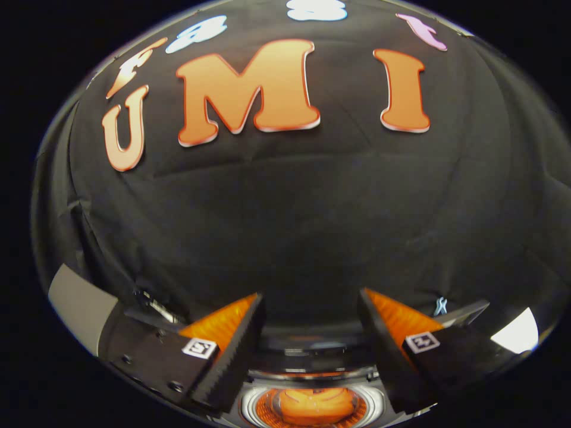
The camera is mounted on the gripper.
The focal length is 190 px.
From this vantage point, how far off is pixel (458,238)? 0.56 meters.
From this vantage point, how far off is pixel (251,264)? 0.63 meters.
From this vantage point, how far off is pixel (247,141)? 0.45 meters.
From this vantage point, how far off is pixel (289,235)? 0.57 meters.
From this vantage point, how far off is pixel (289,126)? 0.43 meters.
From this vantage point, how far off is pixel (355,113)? 0.40 meters.
